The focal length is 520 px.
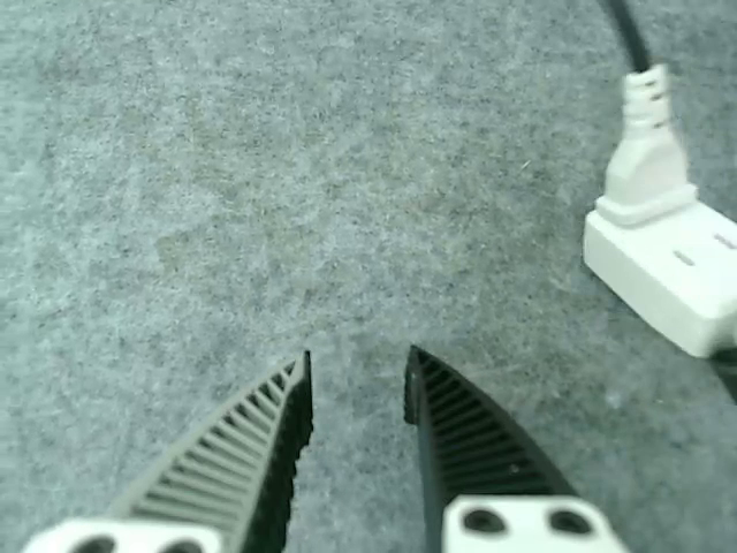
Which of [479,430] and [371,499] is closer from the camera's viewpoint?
[479,430]

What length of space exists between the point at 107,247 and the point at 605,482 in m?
0.179

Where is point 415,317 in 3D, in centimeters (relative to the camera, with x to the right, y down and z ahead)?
(1.9, 1.5, 17.2)

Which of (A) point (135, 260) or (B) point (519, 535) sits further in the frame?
(A) point (135, 260)

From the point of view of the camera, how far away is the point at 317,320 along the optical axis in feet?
0.569

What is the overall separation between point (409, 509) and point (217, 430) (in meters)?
0.082

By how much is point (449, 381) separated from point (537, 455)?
0.027 metres

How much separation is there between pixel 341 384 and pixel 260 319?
35mm

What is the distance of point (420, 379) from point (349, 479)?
62 mm

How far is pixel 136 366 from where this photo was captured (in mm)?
174

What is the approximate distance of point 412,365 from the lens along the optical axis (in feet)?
0.407

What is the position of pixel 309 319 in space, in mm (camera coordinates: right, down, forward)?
(-16, 16, 174)

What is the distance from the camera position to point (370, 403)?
0.545 ft

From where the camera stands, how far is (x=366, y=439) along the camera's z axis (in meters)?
0.164

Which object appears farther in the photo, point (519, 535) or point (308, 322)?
point (308, 322)

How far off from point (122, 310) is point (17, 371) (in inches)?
1.54

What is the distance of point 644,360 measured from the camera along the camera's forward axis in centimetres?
16.3

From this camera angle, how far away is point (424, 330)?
0.171m

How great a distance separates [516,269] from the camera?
6.84 inches

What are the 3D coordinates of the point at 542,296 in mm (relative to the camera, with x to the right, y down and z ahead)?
(60, 8, 171)

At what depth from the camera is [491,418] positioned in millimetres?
100
